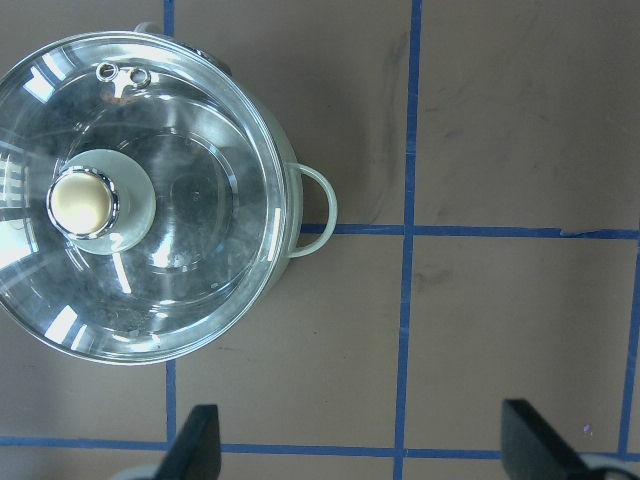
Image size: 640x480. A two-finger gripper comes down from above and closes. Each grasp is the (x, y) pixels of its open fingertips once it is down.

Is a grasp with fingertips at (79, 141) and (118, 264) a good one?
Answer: Yes

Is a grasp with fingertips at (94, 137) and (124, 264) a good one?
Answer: Yes

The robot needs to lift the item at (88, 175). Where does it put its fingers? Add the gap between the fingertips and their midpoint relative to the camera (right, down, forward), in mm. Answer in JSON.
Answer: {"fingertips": [[95, 133], [104, 268]], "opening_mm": 89, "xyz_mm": [-150, -23, 307]}

